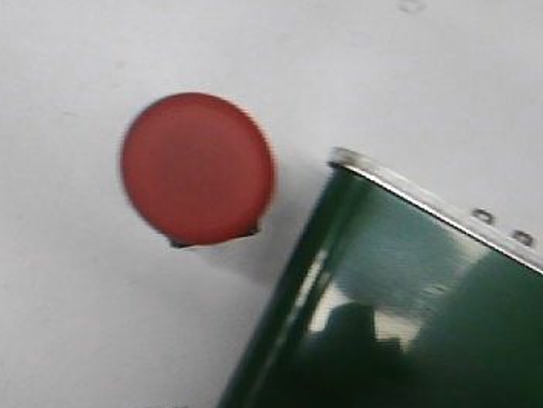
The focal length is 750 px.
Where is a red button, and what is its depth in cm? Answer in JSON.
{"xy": [197, 165], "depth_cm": 19.2}
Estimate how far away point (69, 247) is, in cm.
25.7
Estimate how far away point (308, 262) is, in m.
0.206
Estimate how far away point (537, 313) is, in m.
0.216
